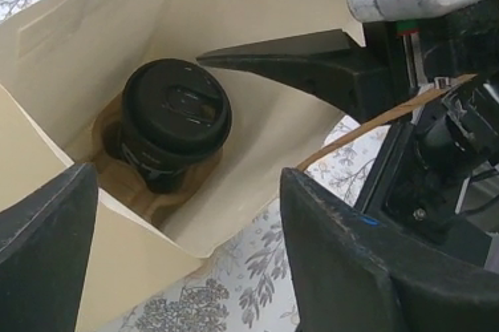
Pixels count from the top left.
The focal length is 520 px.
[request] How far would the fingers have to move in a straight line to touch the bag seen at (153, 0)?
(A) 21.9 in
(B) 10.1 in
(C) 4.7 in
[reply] (B)
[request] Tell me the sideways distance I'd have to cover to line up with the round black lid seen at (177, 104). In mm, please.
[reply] left by 10 mm
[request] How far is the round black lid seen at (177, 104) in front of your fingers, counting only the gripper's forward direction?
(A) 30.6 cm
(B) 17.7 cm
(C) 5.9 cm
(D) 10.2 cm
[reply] (B)
